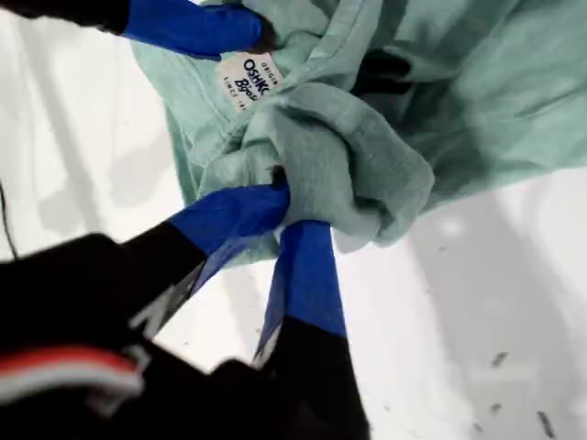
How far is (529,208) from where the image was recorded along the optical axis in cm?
22.4

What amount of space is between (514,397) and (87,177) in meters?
0.365

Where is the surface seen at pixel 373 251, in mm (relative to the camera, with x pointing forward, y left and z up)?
(278, -51, -19)

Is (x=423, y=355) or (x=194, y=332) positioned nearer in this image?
(x=423, y=355)

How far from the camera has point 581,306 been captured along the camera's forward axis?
23.0 centimetres

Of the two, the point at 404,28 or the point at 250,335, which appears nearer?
the point at 404,28

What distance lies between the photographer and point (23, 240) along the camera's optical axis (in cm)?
49.9

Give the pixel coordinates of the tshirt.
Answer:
(348, 156)

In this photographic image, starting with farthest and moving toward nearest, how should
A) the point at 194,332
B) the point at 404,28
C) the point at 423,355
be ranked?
the point at 194,332 > the point at 423,355 > the point at 404,28

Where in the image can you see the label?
(246, 77)

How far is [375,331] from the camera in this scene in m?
0.299

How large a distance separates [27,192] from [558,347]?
18.75 inches

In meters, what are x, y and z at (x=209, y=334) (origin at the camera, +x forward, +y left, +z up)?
(0.386, 0.070, -0.098)

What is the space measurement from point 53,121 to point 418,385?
0.364 meters

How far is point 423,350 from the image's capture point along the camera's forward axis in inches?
11.26

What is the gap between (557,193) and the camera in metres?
0.216

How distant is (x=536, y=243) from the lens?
0.229 m

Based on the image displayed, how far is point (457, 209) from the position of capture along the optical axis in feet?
0.795
